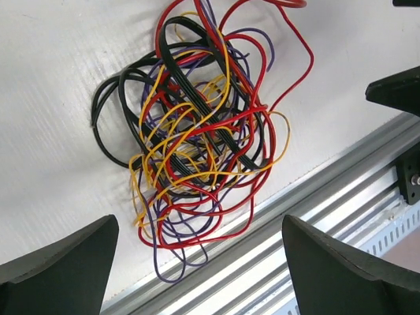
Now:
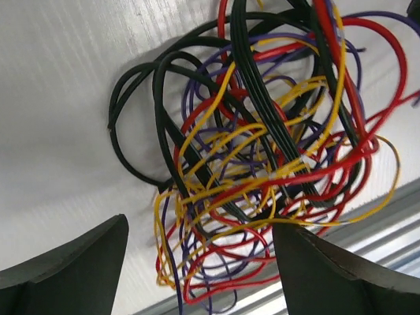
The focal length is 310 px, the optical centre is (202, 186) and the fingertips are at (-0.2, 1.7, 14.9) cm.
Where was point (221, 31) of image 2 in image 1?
[158, 56]
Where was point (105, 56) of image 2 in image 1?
[85, 80]
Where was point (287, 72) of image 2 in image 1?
[204, 75]
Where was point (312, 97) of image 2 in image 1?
[221, 87]
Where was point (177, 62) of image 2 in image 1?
[131, 74]
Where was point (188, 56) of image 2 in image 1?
[138, 71]
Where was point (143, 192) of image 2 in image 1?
[122, 176]
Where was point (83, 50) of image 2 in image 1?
[70, 77]
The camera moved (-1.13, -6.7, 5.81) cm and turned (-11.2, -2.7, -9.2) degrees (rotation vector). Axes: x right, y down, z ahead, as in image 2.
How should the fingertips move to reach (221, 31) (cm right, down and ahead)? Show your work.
Match in image 1: (158, 56)
Lens distortion: small
Without the rotation = (158, 56) rotated by (11.2, 2.7, 9.2) degrees = (198, -27)
Parallax in y = -27 - 31 = -58 px
Pixels from centre = -27 - 186 = -213 px
Depth = (focal length * move down - pixels from centre * move ahead) / parallax = (310 * (-6.7) - (-213) * 5.81) / (-58) = (-2077 - (-1237.53)) / (-58) = -839.47 / (-58) = 14.5 cm
Right of the camera = (x - centre x) * depth / focal length = (221 - 202) * 14.5 / 310 = 0.9 cm
Down from the camera = (y - centre y) * depth / focal length = (31 - 186) * 14.5 / 310 = -7.2 cm
From the fingertips = (right, down, depth) - fingertips = (0.9, -7.2, 14.5) - (-0.2, 1.7, 14.9) = (1.1, -8.9, -0.4) cm
Between the fingers? no
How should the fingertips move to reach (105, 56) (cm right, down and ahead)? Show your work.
Match in image 1: (85, 80)
Lens distortion: small
Without the rotation = (85, 80) rotated by (11.2, 2.7, 9.2) degrees = (116, -9)
Parallax in y = -9 - 56 = -65 px
Pixels from centre = -9 - 186 = -195 px
Depth = (focal length * move down - pixels from centre * move ahead) / parallax = (310 * (-6.7) - (-195) * 5.81) / (-65) = (-2077 - (-1132.95)) / (-65) = -944.05 / (-65) = 14.5 cm
Right of the camera = (x - centre x) * depth / focal length = (105 - 202) * 14.5 / 310 = -4.5 cm
Down from the camera = (y - centre y) * depth / focal length = (56 - 186) * 14.5 / 310 = -6.1 cm
From the fingertips = (right, down, depth) - fingertips = (-4.5, -6.1, 14.5) - (-0.2, 1.7, 14.9) = (-4.3, -7.8, -0.4) cm
Between the fingers? no
